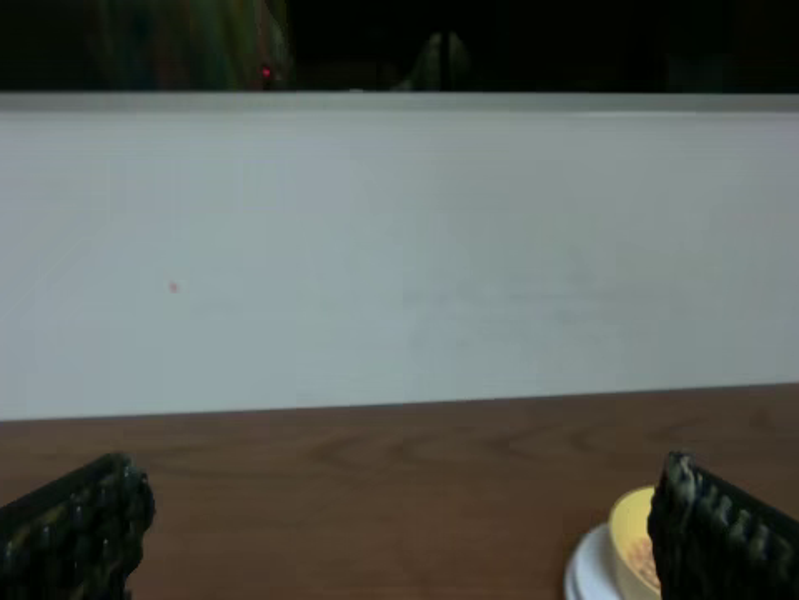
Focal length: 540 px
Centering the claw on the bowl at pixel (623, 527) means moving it 0.160 m right and 0.254 m down.
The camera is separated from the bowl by 0.398 m.
